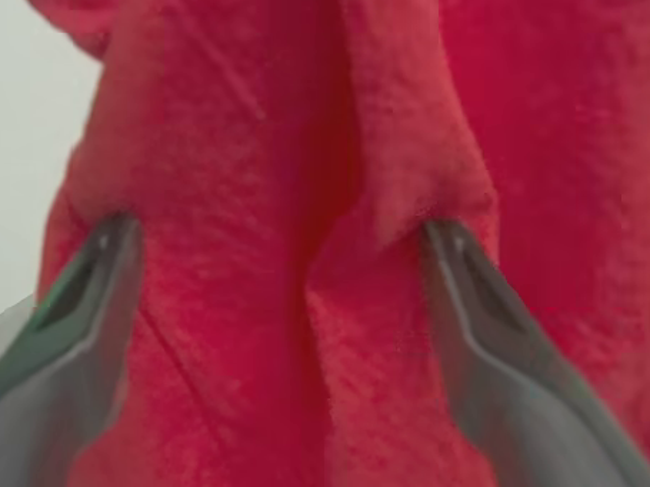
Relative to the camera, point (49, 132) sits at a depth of 749 millimeters.
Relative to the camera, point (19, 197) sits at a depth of 755 millimeters.
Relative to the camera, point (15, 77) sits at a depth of 689 millimeters.
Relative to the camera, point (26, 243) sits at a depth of 786 millimeters.
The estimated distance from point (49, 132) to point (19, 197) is 81 millimeters.
